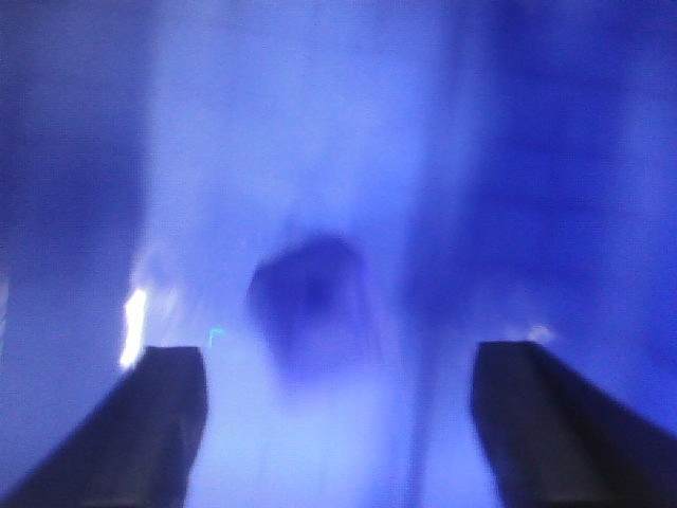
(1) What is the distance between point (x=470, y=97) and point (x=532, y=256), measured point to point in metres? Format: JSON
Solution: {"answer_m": 0.082}
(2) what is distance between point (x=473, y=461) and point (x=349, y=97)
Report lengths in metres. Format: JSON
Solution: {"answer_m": 0.176}
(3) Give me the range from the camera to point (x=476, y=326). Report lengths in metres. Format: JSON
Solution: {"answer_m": 0.246}
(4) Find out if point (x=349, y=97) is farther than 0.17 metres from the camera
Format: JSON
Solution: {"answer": true}
